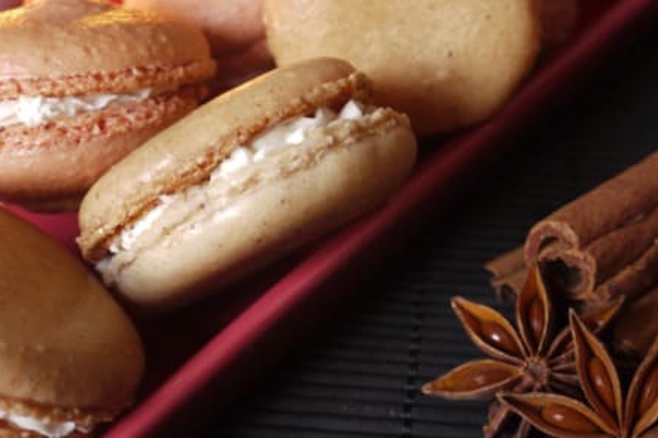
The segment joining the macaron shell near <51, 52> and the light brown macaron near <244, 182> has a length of 35 mm.
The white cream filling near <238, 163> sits 230 mm from the camera.
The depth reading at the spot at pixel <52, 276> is 228 mm.
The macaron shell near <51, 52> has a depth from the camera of 242 mm.
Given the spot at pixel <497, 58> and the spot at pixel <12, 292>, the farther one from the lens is the spot at pixel <497, 58>.
